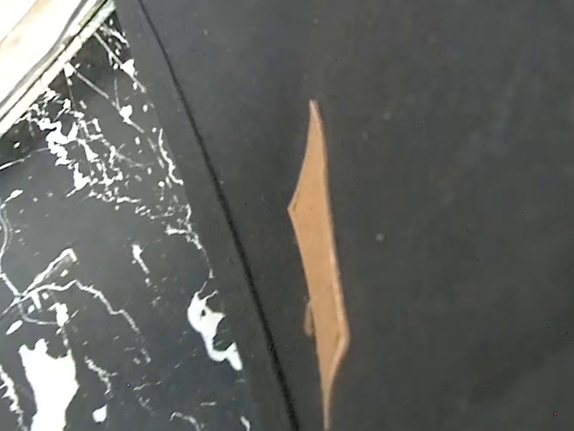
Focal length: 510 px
For this photo, is the spot at pixel <75, 426> or the spot at pixel <40, 141> closer to the camera?
Answer: spot at pixel <75, 426>
Kindly provide the distance between the spot at pixel <27, 153> and the spot at pixel <40, 19>. (in millimetres) A rough figure will do.
Answer: 58
Can you tell how far the spot at pixel <27, 153> is from the camera (millimetres)? A rough figure will do.
Answer: 262
Tell me the distance between the spot at pixel <210, 316> and the spot at pixel <26, 35>. (in millimetres) A rough figure will do.
Answer: 148
Tell me how far it is between the spot at pixel <75, 426> and the spot at pixel <40, 141>. (in millimetres) A rough figure will do.
Answer: 123
